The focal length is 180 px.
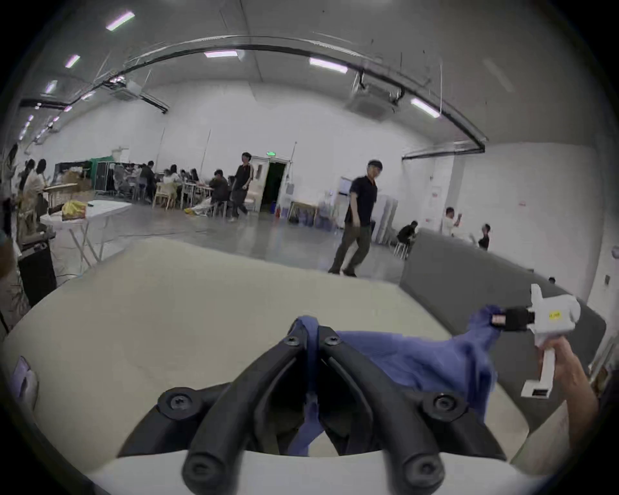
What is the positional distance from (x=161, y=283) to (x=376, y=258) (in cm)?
476.0

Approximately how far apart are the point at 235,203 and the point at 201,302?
15.216 feet

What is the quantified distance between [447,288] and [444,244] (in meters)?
0.29

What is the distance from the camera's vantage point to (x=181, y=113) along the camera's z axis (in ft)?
16.48

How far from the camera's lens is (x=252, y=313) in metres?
0.68

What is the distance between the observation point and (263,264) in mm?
1175

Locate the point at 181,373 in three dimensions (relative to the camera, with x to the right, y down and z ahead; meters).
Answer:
(-0.340, 0.332, 0.331)

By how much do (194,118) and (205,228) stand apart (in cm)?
575.2

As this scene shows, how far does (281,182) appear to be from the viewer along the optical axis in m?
6.54

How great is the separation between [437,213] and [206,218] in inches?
326.44

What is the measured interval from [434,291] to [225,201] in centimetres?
474.4

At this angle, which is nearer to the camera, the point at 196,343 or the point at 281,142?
the point at 196,343

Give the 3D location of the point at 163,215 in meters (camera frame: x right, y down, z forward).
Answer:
(-3.464, -0.775, 3.414)

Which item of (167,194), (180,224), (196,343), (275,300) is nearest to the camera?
(196,343)

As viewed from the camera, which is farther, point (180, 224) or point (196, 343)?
point (180, 224)

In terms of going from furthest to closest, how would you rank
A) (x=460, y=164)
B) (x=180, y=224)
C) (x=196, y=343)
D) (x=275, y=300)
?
(x=460, y=164) > (x=180, y=224) > (x=275, y=300) > (x=196, y=343)

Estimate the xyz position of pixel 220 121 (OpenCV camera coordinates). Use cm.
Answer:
(-348.0, -492.3, 546.1)

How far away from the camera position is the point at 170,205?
409.4 cm

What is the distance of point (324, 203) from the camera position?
266.97 inches

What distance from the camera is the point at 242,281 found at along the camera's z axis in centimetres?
89.9

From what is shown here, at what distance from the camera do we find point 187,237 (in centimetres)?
271.7

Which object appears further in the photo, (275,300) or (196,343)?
(275,300)

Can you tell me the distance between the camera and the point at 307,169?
6475mm
